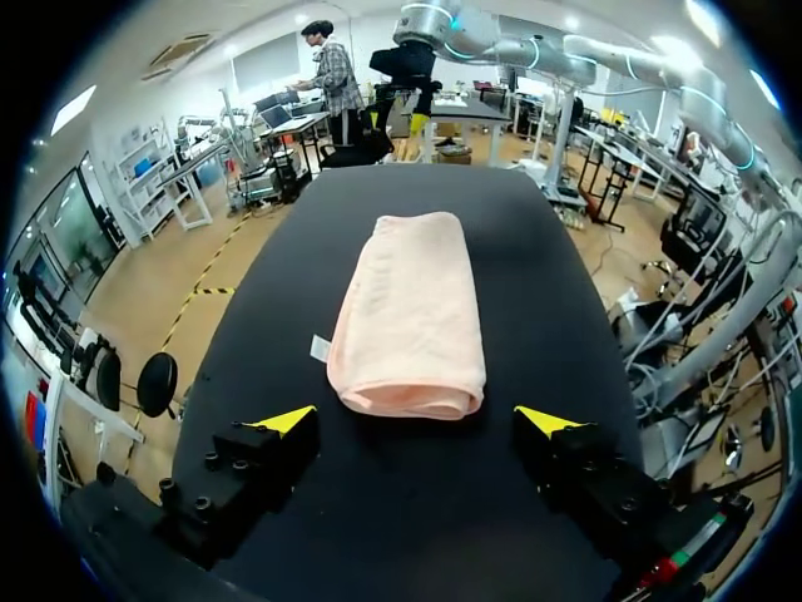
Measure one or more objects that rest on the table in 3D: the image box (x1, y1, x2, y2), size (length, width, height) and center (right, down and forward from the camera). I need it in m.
- folded pink towel: [327, 212, 486, 420]; [0.339, 0.183, 0.062]; [0.010, -0.008, 0.371] m

